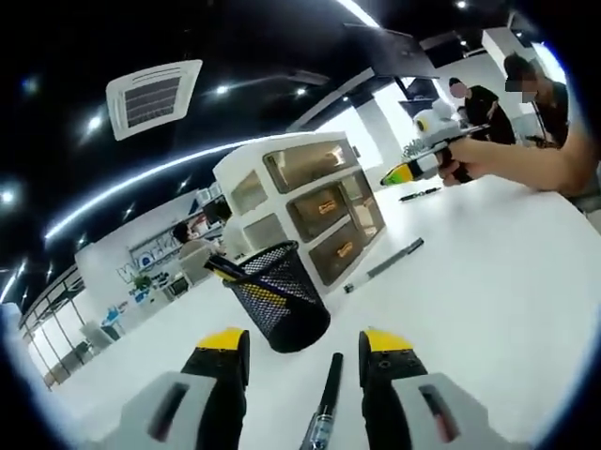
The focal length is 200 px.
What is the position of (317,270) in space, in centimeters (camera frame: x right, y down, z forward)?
(1.7, 4.4, 26.3)

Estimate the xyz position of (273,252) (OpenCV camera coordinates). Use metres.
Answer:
(-0.038, 0.019, 0.241)

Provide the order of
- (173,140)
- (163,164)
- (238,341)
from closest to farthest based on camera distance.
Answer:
(238,341) < (173,140) < (163,164)

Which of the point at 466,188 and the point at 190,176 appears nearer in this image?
the point at 466,188

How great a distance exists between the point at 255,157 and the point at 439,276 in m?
0.26

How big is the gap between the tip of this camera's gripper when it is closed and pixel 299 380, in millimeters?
78

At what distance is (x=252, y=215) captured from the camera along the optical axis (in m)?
0.31

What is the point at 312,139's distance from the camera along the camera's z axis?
0.968 feet

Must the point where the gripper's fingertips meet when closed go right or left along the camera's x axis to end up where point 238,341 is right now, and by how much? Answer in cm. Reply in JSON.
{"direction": "left", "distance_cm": 3.3}

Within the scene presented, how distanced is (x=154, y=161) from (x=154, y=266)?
233.6cm

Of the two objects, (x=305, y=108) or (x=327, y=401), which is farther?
(x=305, y=108)

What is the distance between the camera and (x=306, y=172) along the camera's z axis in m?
0.28

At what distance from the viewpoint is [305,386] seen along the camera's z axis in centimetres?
13.2

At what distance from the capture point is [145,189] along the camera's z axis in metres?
3.11

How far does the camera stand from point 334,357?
0.14 meters

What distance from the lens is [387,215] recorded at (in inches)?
19.83

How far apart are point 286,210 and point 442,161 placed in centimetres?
26.2

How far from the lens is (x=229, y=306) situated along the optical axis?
1.311 ft

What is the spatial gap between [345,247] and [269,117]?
4090 millimetres

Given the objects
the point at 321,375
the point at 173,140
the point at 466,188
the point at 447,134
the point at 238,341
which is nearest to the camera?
the point at 238,341

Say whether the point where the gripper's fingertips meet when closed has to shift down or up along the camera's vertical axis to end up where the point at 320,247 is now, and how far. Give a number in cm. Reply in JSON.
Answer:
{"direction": "up", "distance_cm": 3.7}

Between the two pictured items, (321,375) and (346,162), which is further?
(346,162)

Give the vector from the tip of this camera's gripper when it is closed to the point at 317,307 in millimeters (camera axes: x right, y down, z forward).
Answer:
(16, 25, 78)

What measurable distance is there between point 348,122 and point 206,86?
3.31 m

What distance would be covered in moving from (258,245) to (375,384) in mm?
304

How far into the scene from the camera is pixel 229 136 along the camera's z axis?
335.8 centimetres

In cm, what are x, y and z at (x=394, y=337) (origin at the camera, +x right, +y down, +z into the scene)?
(5.0, 5.6, 9.2)
